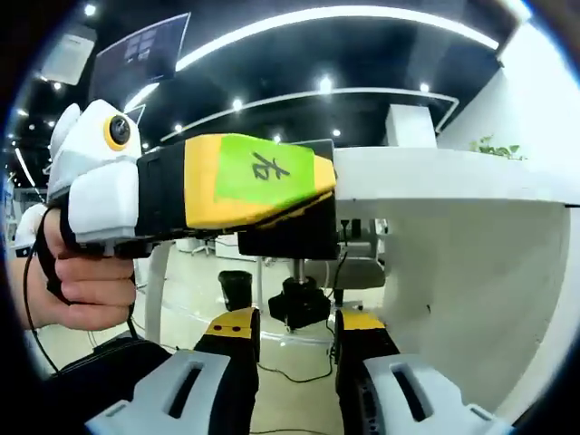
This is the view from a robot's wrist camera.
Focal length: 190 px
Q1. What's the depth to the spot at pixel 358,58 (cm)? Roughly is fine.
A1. 196 centimetres

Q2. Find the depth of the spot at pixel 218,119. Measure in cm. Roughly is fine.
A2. 335 centimetres

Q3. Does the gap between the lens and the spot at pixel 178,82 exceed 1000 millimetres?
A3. yes

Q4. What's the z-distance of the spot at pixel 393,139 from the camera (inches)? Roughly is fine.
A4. 110 inches

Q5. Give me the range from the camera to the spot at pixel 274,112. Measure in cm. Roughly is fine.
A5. 332 centimetres

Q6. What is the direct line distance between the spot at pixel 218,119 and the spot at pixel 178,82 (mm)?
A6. 1283 millimetres

